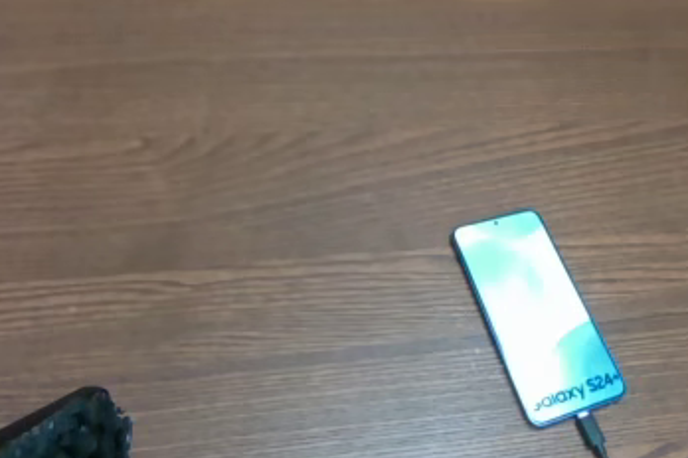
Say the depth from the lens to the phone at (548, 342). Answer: 45.6cm
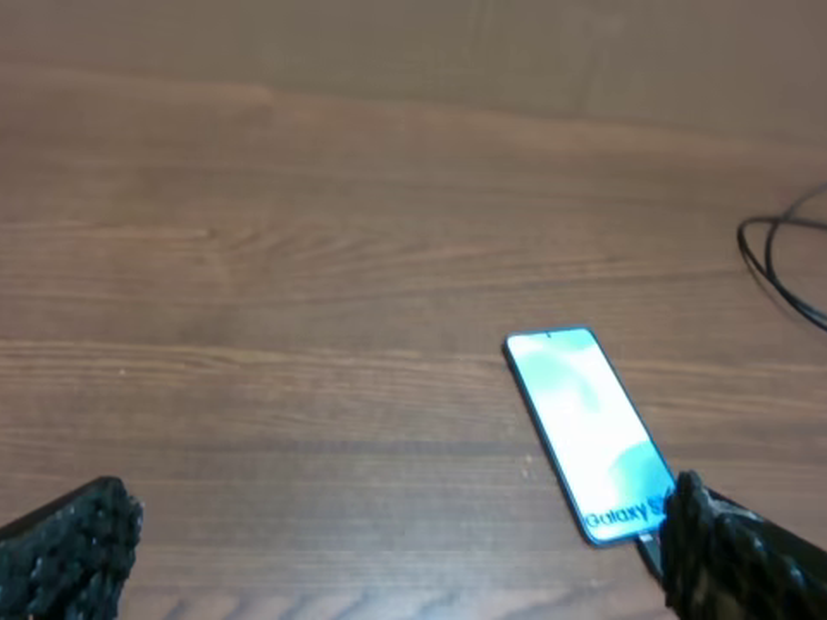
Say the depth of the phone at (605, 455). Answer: 37.3cm
